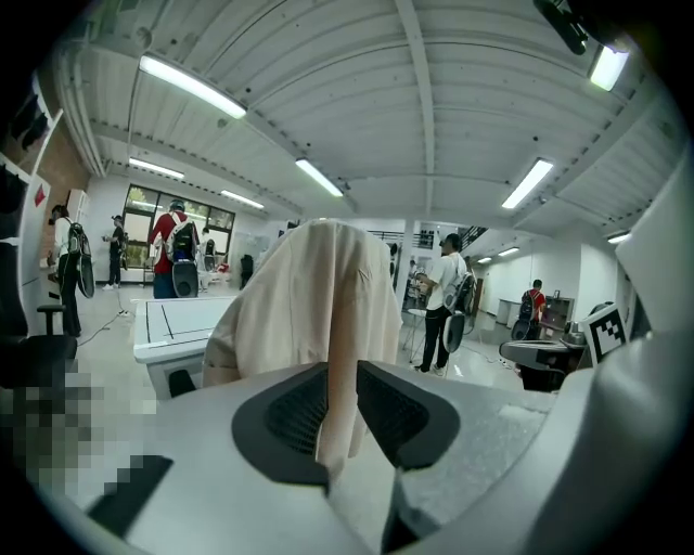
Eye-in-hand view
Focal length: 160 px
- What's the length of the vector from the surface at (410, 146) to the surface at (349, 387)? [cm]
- Roughly 266.8 centimeters.
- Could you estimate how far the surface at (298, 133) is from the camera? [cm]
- Depth: 180.4 centimeters.
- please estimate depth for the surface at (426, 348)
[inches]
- It's 69.4 inches away.
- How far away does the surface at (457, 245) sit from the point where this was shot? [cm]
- 169.6 centimeters or so.
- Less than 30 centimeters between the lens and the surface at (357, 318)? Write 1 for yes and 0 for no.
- 1
